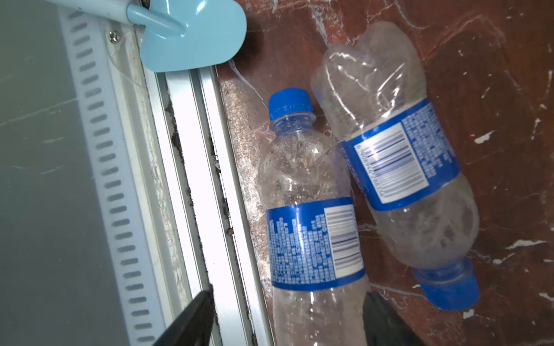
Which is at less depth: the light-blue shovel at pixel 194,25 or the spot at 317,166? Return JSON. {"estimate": "spot at 317,166"}
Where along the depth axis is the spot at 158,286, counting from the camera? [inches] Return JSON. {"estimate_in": 8.1}
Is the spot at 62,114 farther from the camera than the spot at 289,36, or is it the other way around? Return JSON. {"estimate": "spot at 62,114"}
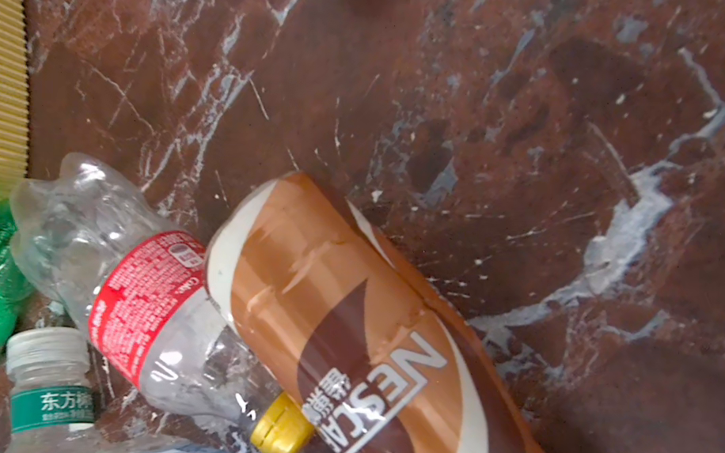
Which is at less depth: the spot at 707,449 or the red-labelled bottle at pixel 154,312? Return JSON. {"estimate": "spot at 707,449"}
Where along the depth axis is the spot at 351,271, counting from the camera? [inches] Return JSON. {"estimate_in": 6.3}
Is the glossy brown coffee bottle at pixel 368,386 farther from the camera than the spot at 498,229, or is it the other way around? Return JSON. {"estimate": "spot at 498,229"}
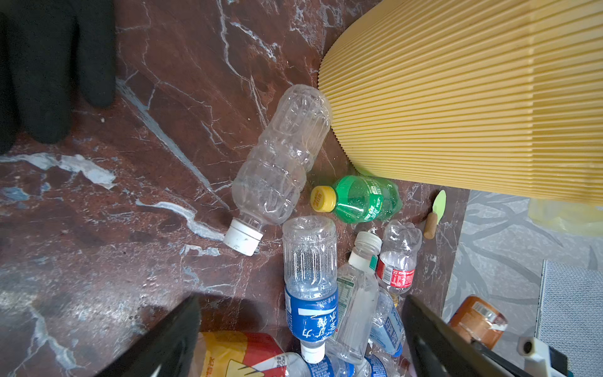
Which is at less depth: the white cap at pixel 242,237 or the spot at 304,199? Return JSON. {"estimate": "white cap at pixel 242,237"}
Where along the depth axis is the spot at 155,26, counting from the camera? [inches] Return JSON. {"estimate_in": 6.8}
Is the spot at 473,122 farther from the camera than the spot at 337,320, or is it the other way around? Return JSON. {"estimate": "spot at 337,320"}
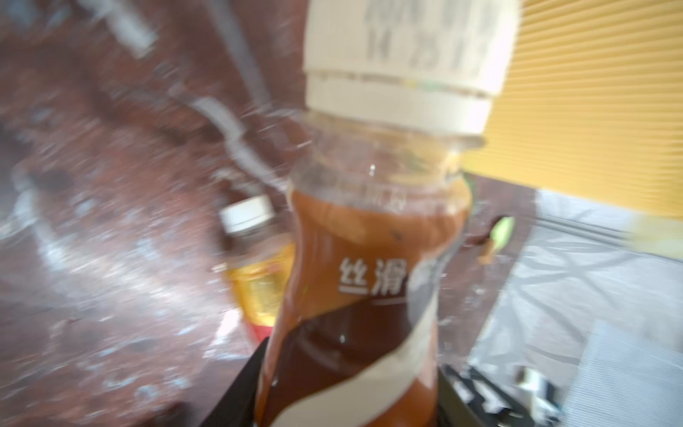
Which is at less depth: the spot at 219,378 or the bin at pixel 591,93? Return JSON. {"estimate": "bin at pixel 591,93"}
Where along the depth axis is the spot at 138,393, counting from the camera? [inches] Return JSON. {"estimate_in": 7.2}
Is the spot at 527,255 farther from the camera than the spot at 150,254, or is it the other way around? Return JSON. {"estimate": "spot at 527,255"}
